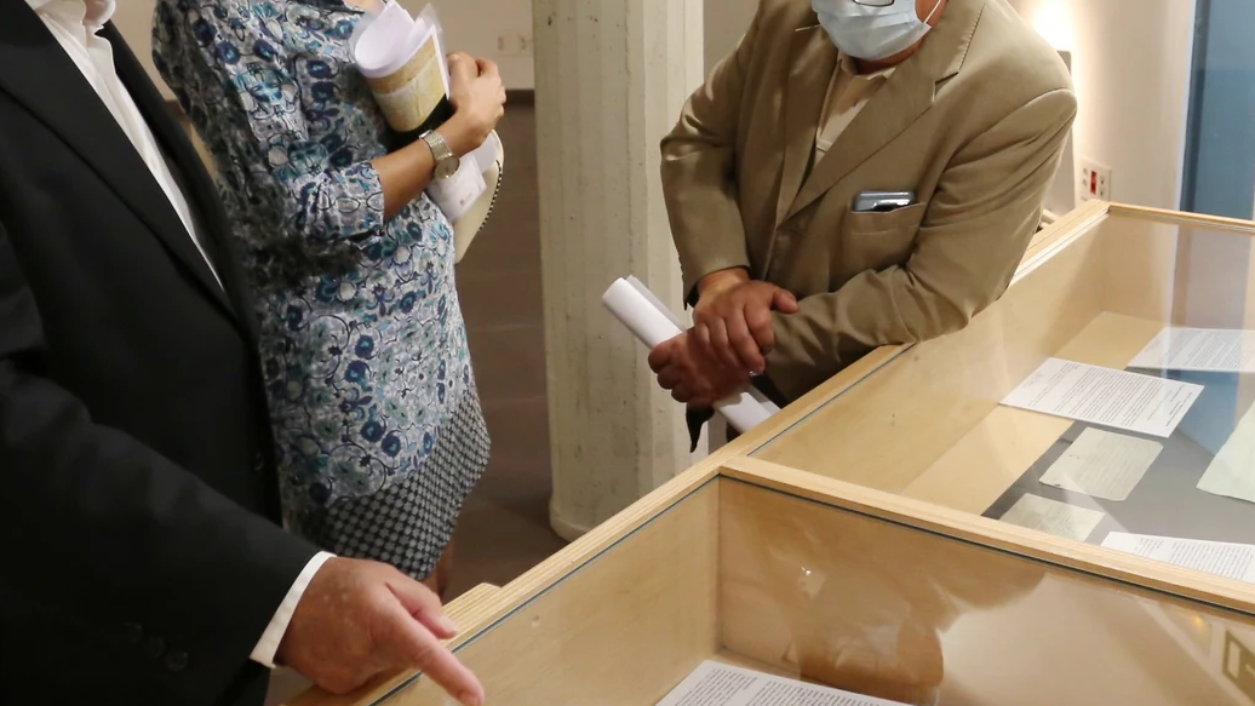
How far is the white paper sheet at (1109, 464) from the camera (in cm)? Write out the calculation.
Edges: (1040, 479), (1162, 447)
Actual span ~ 15.9 cm
Span in the image = sqrt((1162 - 1040)**2 + (479 - 447)**2) = 126 px
Focal length ~ 1340 px
Distance from the camera = focal length * actual span / span in the image = 1340 * 15.9 / 126 = 169.1 cm
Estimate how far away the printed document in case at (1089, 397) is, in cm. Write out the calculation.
Edges: (1021, 382), (1186, 413)
Actual span ~ 24.4 cm
Span in the image = sqrt((1186 - 1021)**2 + (413 - 382)**2) = 168 px
Distance from the camera = focal length * actual span / span in the image = 1340 * 24.4 / 168 = 194.6 cm
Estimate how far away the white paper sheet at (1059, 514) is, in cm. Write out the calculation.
Edges: (1010, 508), (1094, 528)
Actual span ~ 9.4 cm
Span in the image = sqrt((1094 - 1010)**2 + (528 - 508)**2) = 86 px
Distance from the camera = focal length * actual span / span in the image = 1340 * 9.4 / 86 = 146.5 cm
